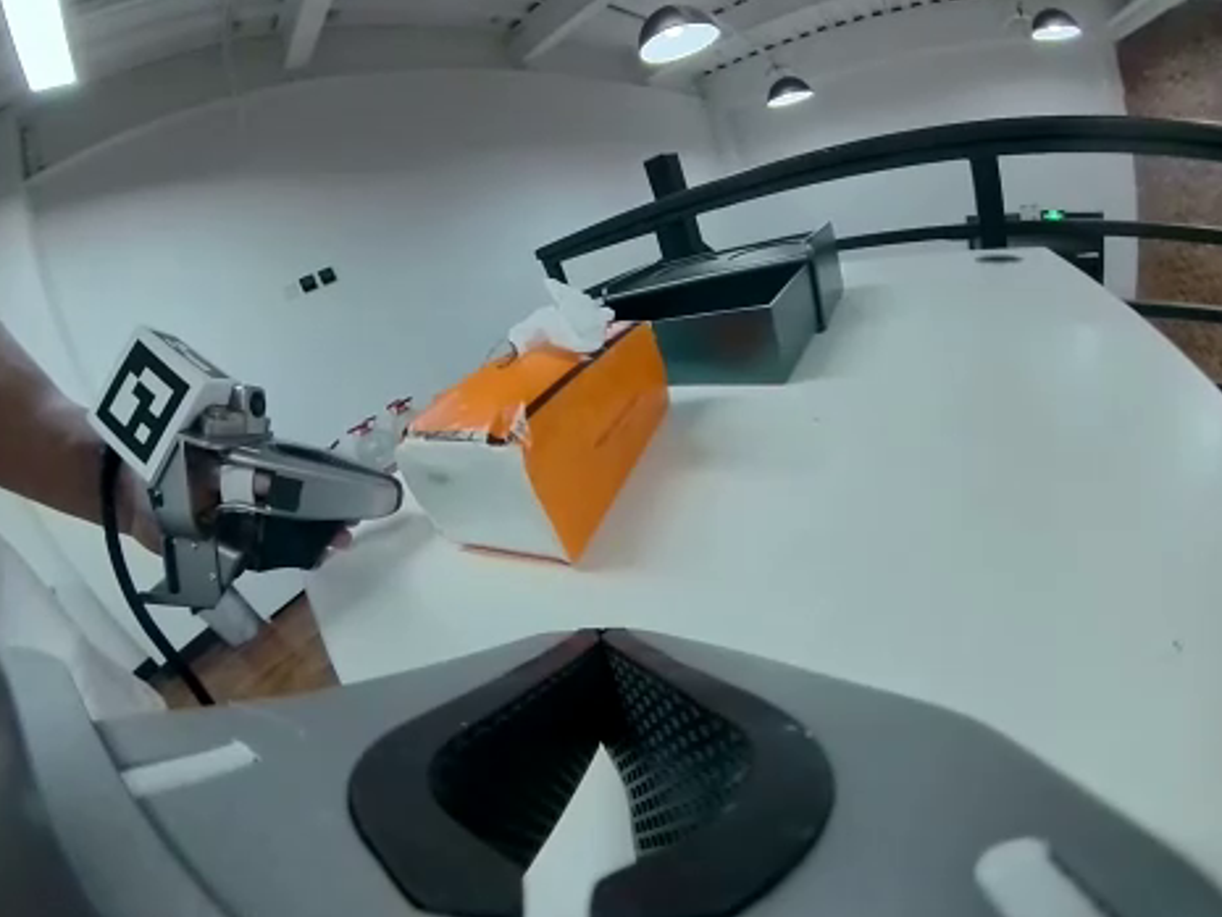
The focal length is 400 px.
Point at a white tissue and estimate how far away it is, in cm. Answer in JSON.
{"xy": [574, 321], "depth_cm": 19.4}
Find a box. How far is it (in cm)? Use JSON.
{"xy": [521, 458], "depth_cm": 16.5}
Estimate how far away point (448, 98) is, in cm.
239.8
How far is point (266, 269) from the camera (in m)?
1.799
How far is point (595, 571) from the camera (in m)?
0.185
